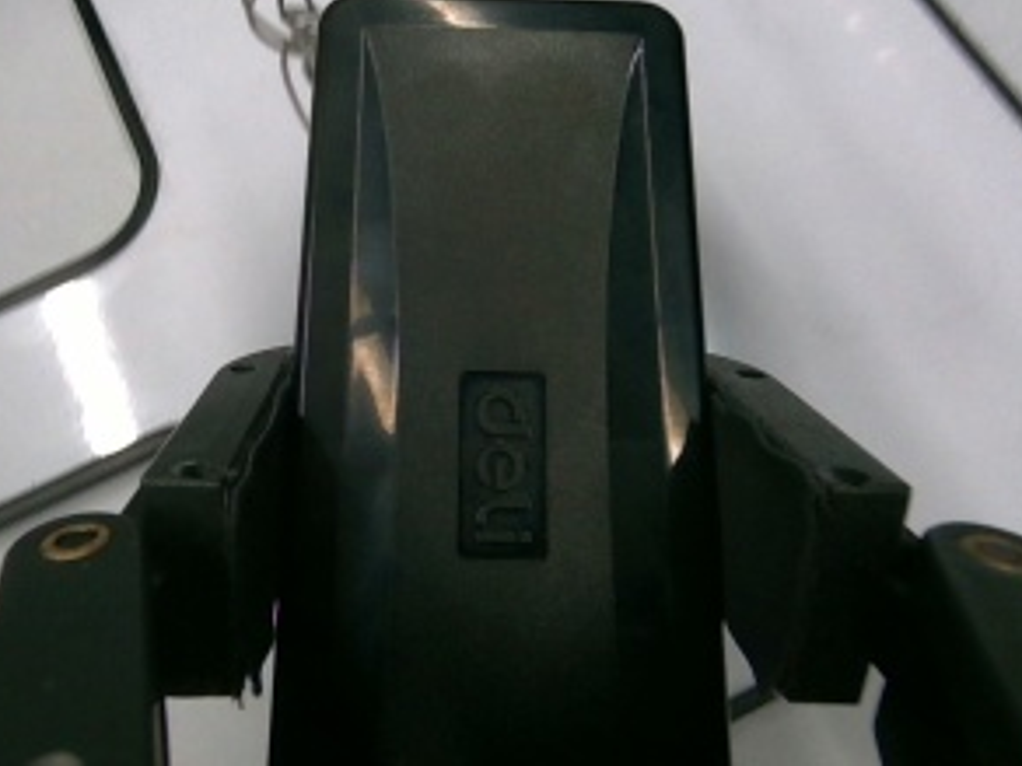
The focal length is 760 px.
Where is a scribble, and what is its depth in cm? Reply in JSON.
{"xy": [285, 8], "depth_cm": 16.5}
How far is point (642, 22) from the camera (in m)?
0.09
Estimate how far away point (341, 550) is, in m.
0.07
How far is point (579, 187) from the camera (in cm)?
8.4
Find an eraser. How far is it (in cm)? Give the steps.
Pixel: (491, 362)
Opposite edges: (299, 379), (701, 379)
Size in the image = 701 - 299 = 402 px
Actual size: about 4.2 cm
Distance = focal length * actual size / size in the image = 760 * 4.2 / 402 = 7.9 cm
